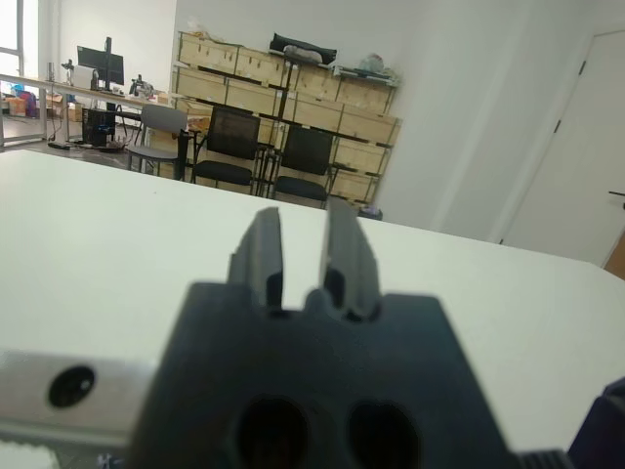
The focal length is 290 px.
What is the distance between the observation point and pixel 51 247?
28.7cm

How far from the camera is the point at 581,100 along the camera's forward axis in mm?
2108

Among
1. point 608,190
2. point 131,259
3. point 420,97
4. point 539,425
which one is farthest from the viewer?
point 420,97

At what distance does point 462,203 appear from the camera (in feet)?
8.523

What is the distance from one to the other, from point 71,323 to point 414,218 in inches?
111.42

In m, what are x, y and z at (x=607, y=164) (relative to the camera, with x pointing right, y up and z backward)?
(2.047, 0.467, -1.816)

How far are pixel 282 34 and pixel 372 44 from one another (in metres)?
0.822

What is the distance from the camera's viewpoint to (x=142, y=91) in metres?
2.974

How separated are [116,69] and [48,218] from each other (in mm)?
3613

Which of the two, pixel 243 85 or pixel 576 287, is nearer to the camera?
pixel 576 287

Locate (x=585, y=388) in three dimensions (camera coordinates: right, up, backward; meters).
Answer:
(0.282, -0.148, -0.269)

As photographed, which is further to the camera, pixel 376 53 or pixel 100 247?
pixel 376 53

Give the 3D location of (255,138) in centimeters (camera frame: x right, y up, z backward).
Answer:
(-33.1, 81.2, -239.1)

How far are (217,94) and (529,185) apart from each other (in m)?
2.848

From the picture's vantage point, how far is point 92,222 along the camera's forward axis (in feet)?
1.167

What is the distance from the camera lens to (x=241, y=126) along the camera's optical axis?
7.732 feet

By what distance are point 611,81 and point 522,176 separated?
0.846 meters

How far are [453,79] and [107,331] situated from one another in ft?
9.583

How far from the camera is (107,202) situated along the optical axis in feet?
1.383

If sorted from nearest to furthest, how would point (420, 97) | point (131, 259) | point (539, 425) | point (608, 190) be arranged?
point (539, 425) → point (131, 259) → point (608, 190) → point (420, 97)

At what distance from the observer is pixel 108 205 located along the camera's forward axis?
16.13 inches

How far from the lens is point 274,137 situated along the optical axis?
2633mm
